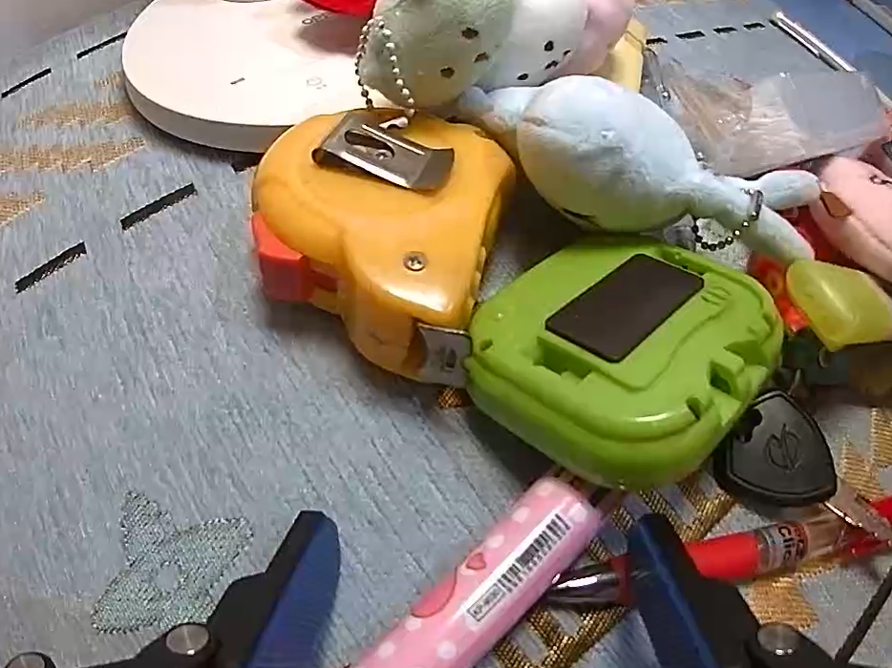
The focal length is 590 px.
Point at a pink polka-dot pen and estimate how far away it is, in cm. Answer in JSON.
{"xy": [441, 631], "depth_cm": 10.0}
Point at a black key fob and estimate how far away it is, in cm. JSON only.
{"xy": [775, 445], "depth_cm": 13.6}
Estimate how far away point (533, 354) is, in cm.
11.7
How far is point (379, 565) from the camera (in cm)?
12.0
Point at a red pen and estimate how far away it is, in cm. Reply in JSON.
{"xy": [814, 534], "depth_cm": 13.1}
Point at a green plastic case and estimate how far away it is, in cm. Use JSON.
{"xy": [617, 348], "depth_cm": 11.5}
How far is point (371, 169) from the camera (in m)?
0.13
